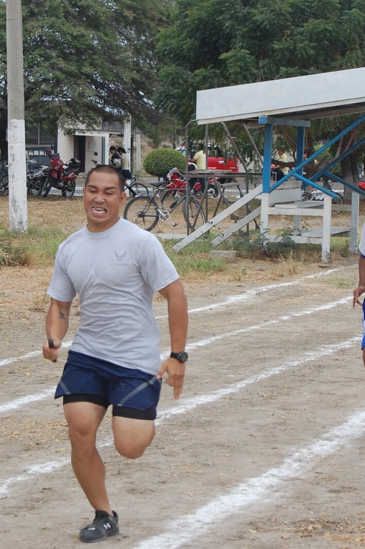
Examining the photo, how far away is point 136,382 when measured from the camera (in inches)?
193

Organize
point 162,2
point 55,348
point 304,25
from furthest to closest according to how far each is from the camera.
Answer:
point 162,2 > point 304,25 > point 55,348

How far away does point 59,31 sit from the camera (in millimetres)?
32444

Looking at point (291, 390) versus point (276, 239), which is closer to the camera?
point (291, 390)

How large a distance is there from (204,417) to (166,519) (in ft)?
7.31

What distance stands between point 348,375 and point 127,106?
26.5 m

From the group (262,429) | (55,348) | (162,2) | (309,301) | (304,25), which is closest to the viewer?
(55,348)

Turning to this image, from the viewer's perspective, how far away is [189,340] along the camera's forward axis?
430 inches

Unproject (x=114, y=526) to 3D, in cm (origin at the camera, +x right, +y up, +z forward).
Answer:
(-32, -119, 514)

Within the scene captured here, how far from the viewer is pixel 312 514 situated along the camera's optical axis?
5483 millimetres

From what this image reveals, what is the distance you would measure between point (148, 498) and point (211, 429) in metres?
1.56

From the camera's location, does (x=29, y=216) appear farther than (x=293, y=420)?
Yes

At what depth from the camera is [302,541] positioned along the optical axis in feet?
16.7

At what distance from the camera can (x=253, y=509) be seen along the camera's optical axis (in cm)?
557

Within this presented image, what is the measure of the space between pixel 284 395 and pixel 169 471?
222 centimetres

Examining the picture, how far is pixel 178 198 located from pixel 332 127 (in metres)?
6.44

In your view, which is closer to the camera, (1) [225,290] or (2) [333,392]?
(2) [333,392]

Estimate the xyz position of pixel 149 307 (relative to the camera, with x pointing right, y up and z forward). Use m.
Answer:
(-0.16, -0.15, 5.10)

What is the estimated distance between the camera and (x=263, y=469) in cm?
630

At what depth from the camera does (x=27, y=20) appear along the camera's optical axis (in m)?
32.6

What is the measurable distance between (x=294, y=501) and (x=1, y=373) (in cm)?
415

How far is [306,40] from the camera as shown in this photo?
2511cm

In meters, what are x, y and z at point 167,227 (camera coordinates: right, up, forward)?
(-0.31, 0.98, 22.60)
